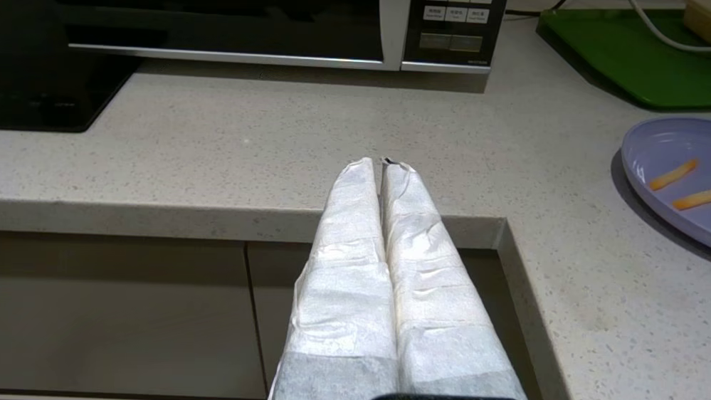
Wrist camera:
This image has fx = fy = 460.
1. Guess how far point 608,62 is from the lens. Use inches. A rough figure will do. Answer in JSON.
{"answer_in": 24}
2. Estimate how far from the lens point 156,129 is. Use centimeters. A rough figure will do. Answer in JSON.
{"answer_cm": 45}
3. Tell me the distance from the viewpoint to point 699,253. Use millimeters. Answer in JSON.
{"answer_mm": 368}
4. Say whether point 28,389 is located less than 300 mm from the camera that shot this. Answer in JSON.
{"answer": false}
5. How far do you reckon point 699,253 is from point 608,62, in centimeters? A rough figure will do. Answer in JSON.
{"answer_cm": 33}
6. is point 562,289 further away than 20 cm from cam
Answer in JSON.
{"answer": true}
